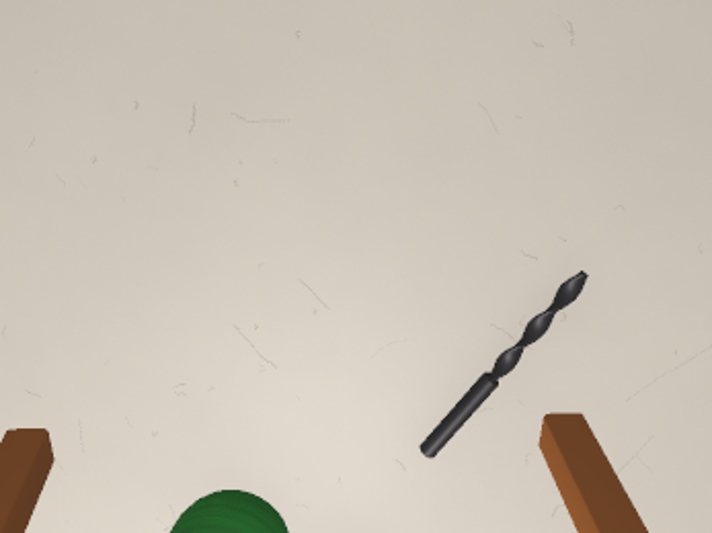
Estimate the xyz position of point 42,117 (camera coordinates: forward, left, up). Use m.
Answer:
(0.207, 0.094, 0.044)

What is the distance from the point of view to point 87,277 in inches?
8.76

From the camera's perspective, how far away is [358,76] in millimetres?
190

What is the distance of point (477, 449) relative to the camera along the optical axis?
0.221 metres

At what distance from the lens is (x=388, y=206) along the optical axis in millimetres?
200

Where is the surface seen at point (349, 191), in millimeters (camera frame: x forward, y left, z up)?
(201, 2, 21)

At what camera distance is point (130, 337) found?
0.227m

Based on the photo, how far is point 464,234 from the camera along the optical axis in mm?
200

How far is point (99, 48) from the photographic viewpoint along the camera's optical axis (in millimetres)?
198

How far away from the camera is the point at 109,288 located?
0.222 m

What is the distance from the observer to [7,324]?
233 mm

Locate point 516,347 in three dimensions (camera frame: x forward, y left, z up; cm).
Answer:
(20.3, -4.5, -2.3)
